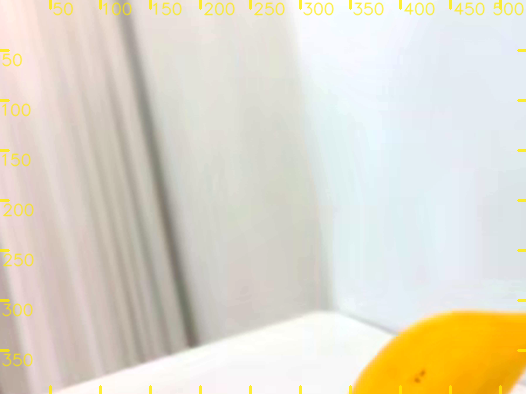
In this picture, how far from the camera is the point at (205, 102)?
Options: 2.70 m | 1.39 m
1.39 m
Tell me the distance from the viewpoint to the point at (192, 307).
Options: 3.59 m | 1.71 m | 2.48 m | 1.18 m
1.71 m
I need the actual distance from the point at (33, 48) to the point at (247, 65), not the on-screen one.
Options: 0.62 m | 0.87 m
0.62 m
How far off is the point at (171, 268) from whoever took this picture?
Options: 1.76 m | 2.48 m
1.76 m
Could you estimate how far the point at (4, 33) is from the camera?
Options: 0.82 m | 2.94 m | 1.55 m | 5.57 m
1.55 m
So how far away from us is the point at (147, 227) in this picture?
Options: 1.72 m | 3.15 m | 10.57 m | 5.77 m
1.72 m
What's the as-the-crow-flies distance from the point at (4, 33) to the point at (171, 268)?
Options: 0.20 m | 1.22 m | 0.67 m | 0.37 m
0.67 m
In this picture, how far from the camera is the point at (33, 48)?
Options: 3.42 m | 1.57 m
1.57 m
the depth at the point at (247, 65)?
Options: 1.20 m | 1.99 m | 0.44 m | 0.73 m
1.20 m
